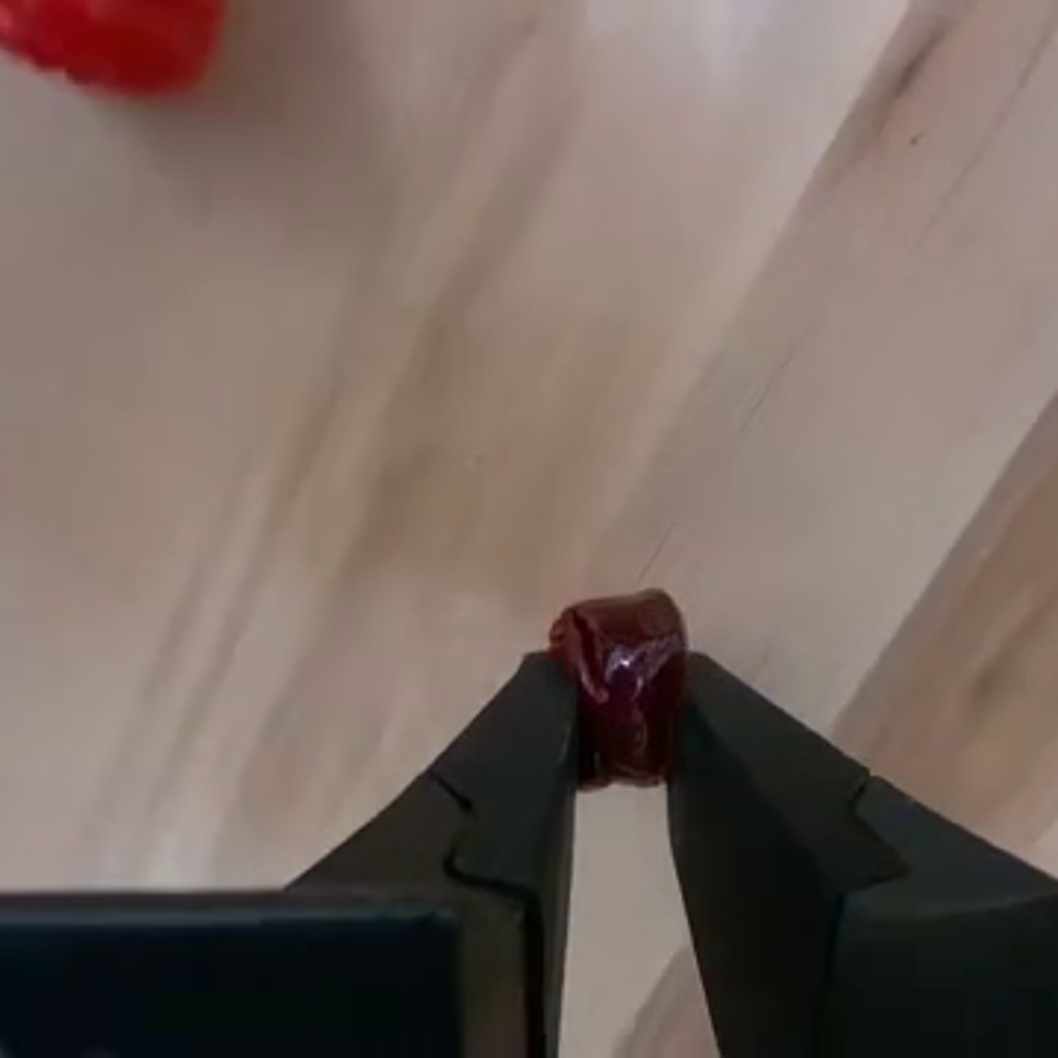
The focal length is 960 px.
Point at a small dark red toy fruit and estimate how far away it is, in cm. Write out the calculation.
Pixel: (615, 636)
Endpoints: (611, 599), (637, 782)
Span in the image = √((637 - 611)² + (782 - 599)²) = 185 px
True span ≈ 2.0 cm
Depth = focal length × true span / span in the image = 960 × 2.0 / 185 = 10.4 cm
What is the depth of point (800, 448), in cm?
11.8
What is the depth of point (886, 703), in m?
0.13
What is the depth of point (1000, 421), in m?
0.12
